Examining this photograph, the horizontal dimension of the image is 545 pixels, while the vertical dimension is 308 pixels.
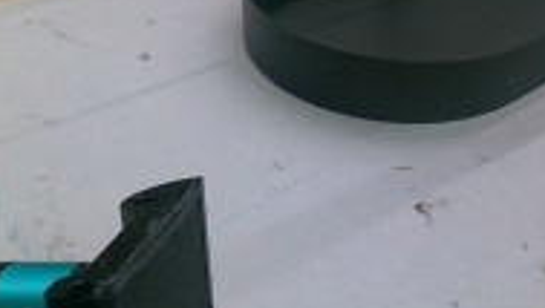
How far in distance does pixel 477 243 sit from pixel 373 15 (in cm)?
16.6

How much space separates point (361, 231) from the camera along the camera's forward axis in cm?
21.7

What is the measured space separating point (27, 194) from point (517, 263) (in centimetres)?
17.6

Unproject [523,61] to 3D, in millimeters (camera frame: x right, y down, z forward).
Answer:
(108, -40, 263)

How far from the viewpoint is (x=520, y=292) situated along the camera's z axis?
193mm

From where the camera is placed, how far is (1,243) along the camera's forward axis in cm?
22.1

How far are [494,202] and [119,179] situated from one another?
141mm

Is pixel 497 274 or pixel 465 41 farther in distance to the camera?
pixel 465 41

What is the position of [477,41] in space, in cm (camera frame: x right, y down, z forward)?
(10.5, -5.8, 31.7)

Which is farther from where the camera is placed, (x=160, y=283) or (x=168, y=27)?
(x=168, y=27)

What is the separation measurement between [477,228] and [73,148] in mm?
159

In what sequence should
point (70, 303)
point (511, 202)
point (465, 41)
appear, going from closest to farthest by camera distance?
point (70, 303), point (511, 202), point (465, 41)

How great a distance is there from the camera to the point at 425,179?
0.24 meters

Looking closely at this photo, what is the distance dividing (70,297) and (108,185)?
0.17m

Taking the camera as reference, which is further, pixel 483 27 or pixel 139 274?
pixel 483 27

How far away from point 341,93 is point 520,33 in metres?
0.12

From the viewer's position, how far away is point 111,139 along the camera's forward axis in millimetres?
262

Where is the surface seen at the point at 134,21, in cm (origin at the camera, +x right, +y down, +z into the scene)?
(-6.9, -6.6, 33.8)

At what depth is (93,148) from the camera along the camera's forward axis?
25.8 cm

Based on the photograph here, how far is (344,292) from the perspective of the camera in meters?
0.20

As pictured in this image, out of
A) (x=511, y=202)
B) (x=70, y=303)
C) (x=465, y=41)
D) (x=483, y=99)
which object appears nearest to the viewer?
(x=70, y=303)

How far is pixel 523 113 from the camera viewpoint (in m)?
0.27

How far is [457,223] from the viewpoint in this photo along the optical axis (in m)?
0.22
